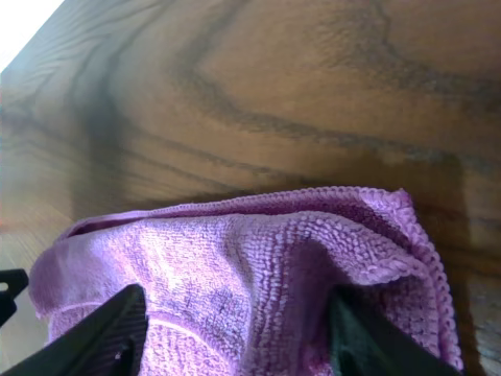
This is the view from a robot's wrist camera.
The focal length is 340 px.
Q: Distance of the purple cloth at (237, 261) from the lens (cm)?
A: 11.3
Q: Report the purple cloth's offset above or below the gripper's aim line in the gripper frame. (in cm) Count up as positive.
A: +0.1
